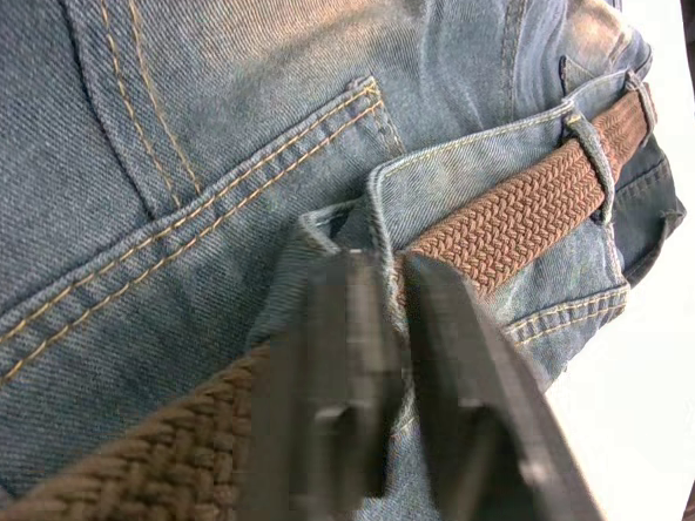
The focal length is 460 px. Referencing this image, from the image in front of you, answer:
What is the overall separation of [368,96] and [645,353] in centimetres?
24.3

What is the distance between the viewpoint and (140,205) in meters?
0.102

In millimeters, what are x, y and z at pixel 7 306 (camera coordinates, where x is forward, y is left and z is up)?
(85, 64, -9)

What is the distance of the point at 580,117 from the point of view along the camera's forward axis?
19.1 cm

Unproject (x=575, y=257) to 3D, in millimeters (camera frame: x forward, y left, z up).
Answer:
(180, -89, 1)

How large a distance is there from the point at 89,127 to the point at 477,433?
0.095m

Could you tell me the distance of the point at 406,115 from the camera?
0.514ft

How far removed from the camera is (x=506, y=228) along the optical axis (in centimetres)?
14.2

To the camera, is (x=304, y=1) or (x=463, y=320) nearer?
(x=463, y=320)

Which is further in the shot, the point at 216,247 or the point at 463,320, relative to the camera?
the point at 216,247

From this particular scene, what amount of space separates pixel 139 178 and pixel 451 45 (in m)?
0.127

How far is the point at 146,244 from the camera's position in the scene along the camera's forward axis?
10.1 centimetres

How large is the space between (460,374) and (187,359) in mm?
68

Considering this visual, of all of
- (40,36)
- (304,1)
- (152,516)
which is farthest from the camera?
(304,1)

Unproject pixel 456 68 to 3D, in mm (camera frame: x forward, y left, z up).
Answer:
(175, -41, 73)

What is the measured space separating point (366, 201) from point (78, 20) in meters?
0.074

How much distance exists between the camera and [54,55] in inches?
3.65

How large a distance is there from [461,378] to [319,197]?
0.081 m

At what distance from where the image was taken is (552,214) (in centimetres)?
15.8

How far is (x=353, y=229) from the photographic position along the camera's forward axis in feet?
0.378

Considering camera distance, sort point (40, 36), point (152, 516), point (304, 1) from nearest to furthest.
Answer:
1. point (152, 516)
2. point (40, 36)
3. point (304, 1)

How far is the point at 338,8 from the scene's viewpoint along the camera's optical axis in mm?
139
